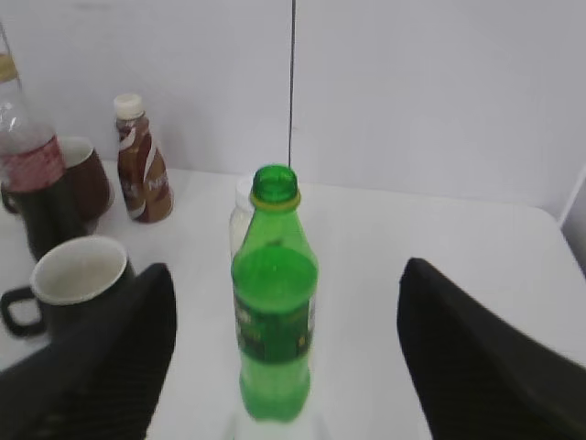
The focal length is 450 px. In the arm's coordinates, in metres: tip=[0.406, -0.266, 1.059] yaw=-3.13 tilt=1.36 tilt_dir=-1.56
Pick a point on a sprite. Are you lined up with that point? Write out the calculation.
Sprite: pixel (272, 313)
Where the gripper would land if lowered vertically: below the picture
Offset right in the picture ≈ -0.011 m
Offset up in the picture ≈ 0.104 m
Picture right, in the arm's axes = (cos(yaw), sin(yaw)) = (cos(-3.13), sin(-3.13)) = (-1.000, -0.012)
Picture up, in the arm's axes = (-sin(yaw), cos(yaw)) = (0.012, -1.000)
Move = offset right · picture right + offset up · picture up = -0.011 · (-1.000, -0.012) + 0.104 · (0.012, -1.000) = (0.012, -0.104) m
Target = tip + move = (0.406, -0.266) + (0.012, -0.104) = (0.418, -0.370) m
Length of the move = √(0.012² + (-0.104)²) = 0.105 m
Lined up (within 0.02 m)? 0.105 ≥ 0.02, so no
